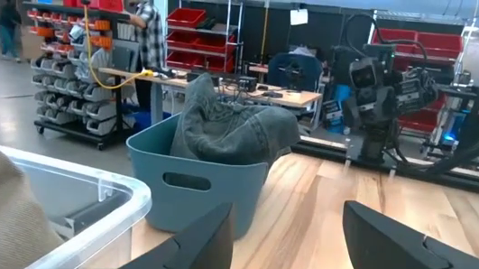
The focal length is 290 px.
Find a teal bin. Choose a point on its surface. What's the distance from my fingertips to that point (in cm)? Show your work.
Where the fingertips would meet: at (291, 217), depth ≈ 11.0 cm
Teal bin: at (182, 203), depth ≈ 36.8 cm
Forward = object depth - fingertip depth = 36.8 - 11.0 = 25.8 cm
Right of the fingertips ≈ -11.3 cm
Down from the fingertips ≈ 2.8 cm
Distance = √(forward² + right² + down²) = √(25.8² + (-11.3)² + 2.8²) = 28.3 cm
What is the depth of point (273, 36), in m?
3.45
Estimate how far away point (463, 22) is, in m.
3.11
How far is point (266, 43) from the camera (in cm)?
348.2
